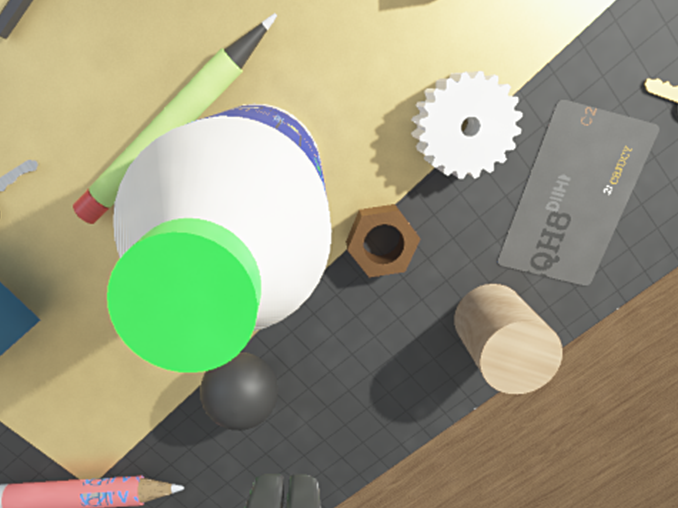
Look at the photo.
- How much farther forward along the tool axis is the driver bit than the fingertips?
a: 9.8 centimeters
b: 20.8 centimeters
- b
- What is the lateral distance, with direction, from the gripper tips to the spot at pixel x=34, y=507?
a: 16.9 centimeters to the right
b: 16.9 centimeters to the left
- b
- Tell me the horizontal and vertical moves to align the end effector with the gear.
a: 7.6 centimeters to the left; 4.8 centimeters up
b: 7.6 centimeters to the left; 4.8 centimeters down
c: 7.6 centimeters to the right; 4.8 centimeters up
d: 7.6 centimeters to the right; 4.8 centimeters down
- c
- Say how the jaws should travel, in their own frame, to arrive at the card.
a: 13.5 centimeters to the left; 1.6 centimeters up; 22.3 centimeters forward
b: 13.5 centimeters to the right; 1.6 centimeters up; 22.3 centimeters forward
- b
- Give the horizontal offset in the image from the fingertips to the marker @ x=171, y=117.
a: 6.7 centimeters to the left
b: 6.7 centimeters to the right
- a
